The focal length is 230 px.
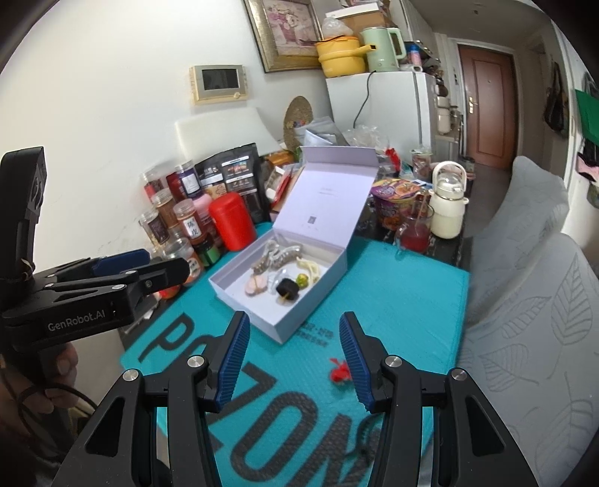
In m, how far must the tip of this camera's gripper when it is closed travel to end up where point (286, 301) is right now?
0.353

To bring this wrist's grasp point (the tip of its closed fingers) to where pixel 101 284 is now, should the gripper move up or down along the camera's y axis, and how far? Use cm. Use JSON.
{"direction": "up", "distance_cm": 2.1}

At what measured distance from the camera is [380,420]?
0.252 m

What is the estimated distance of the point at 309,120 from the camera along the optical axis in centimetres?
85.3

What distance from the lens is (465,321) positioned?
1.590 ft

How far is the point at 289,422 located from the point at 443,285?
1.237 ft

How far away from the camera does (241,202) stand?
0.617 meters

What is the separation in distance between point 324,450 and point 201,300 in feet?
1.427

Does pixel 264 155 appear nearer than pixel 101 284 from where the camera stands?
No

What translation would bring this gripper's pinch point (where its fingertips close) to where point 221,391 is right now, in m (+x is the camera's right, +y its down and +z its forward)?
(-0.027, 0.012, -0.060)

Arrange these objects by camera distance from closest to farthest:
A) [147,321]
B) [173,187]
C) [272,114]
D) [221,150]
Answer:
1. [147,321]
2. [173,187]
3. [221,150]
4. [272,114]

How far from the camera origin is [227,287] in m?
0.545

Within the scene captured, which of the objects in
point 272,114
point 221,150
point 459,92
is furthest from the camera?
point 459,92

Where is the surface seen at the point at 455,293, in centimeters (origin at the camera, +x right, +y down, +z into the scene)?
(31.6, 7.5, 36.7)

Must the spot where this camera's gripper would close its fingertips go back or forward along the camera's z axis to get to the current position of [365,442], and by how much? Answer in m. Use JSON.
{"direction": "forward", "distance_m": 0.102}

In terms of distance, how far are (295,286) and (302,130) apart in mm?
598

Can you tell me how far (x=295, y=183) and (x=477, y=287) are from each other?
663 millimetres

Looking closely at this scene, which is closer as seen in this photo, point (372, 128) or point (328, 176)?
point (328, 176)

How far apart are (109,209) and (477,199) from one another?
9.452 ft

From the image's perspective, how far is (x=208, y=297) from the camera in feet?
1.769

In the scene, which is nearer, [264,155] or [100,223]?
[100,223]

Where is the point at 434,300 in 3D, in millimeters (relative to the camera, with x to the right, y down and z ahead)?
(268, 85, 376)

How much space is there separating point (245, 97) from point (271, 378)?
0.908 metres

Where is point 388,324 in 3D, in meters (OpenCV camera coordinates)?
(0.168, 0.123, 0.376)

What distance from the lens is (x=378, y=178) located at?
0.730m

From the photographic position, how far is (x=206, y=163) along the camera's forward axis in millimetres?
634

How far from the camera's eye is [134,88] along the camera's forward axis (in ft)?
1.415
